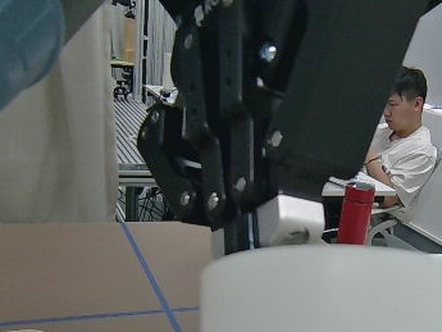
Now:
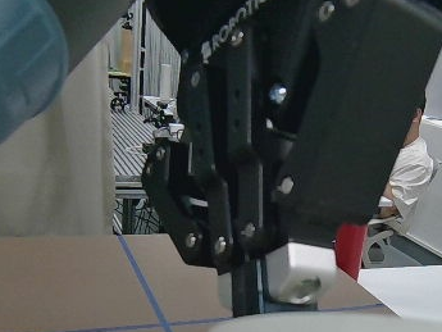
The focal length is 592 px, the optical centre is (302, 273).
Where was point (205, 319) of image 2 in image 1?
hidden
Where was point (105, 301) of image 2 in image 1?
[108, 287]
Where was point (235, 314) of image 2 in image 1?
moved
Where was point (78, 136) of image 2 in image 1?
[81, 124]
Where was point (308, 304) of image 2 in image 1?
moved
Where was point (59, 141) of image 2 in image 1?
[62, 129]
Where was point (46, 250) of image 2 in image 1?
[49, 237]
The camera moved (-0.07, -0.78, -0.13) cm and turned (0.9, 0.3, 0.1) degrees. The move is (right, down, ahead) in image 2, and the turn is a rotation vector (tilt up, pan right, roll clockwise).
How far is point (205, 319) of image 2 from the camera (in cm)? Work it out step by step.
In image 1: hidden, so can't triangulate
Estimated depth ≈ 93.0 cm
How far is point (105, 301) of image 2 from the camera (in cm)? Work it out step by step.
In image 1: (108, 287)
Lens distortion: small
With the camera's turn undone = (108, 287) rotated by (-0.9, -0.3, -0.1) degrees = (104, 297)
Disparity in y = 297 - 301 = -4 px, too small to triangulate
Estimated depth ≈ 93.9 cm
